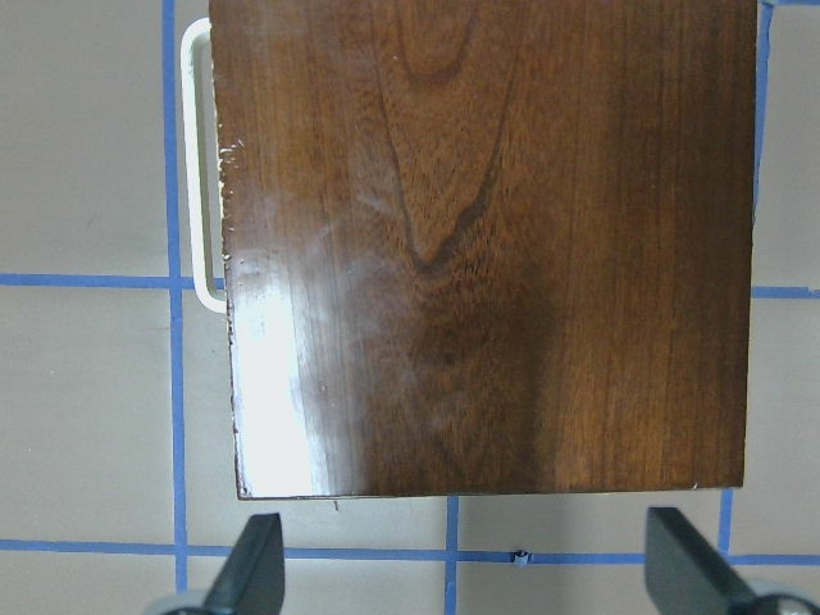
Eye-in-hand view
The approach-axis offset between the TCP and the white handle near <197, 35> is 19.8 cm.
The in-plane displacement between the gripper axis and the white handle near <197, 35> amounts to 13.6 cm left and 19.2 cm up.
